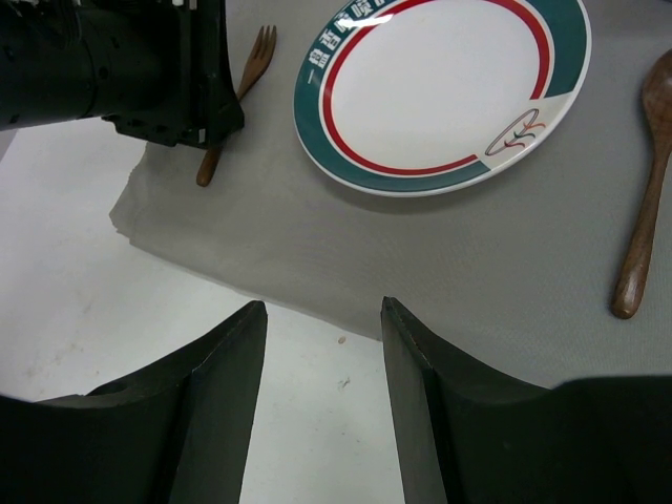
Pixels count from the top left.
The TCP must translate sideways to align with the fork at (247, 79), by 0.076 meters to the left.
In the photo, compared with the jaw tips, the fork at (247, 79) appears higher.
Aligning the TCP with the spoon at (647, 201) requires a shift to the right.
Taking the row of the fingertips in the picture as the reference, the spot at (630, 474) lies below it.
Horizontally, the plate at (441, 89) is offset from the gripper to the right.
